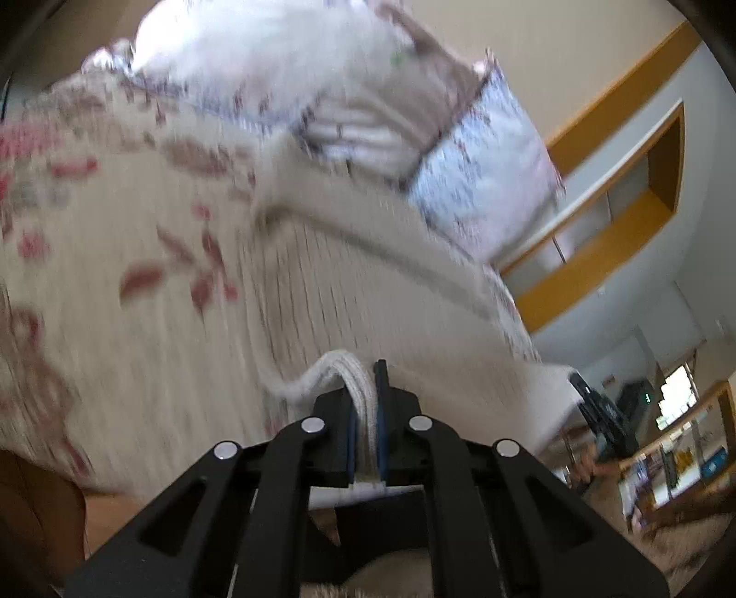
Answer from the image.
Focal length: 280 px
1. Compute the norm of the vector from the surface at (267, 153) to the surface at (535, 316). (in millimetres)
1935 mm
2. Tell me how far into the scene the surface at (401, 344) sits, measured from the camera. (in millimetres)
256 mm
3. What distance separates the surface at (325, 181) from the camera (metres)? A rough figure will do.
0.36 m
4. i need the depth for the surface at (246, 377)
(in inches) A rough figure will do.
6 in
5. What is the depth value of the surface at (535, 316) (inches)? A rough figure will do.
67 in
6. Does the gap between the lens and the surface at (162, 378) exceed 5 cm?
yes
